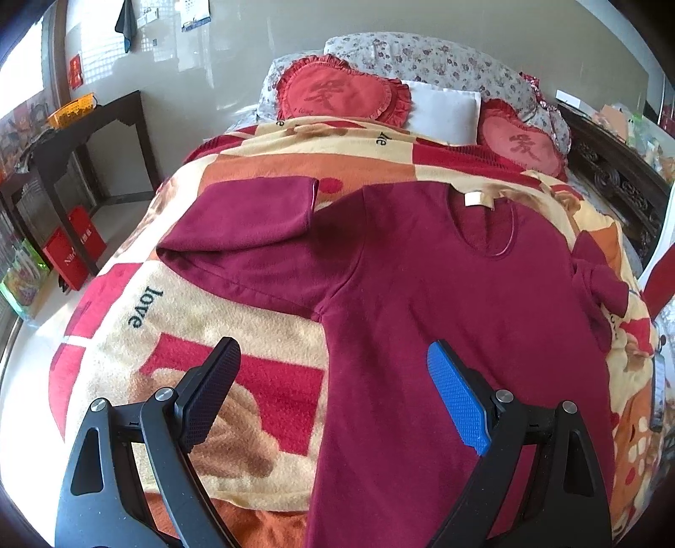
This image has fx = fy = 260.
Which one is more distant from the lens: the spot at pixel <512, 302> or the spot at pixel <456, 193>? the spot at pixel <456, 193>
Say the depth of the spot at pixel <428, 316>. 24.0 centimeters
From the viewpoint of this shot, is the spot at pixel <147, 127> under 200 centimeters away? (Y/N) Y
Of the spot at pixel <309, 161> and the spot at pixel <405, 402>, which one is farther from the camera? the spot at pixel <309, 161>
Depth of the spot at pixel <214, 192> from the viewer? 29.3 centimeters
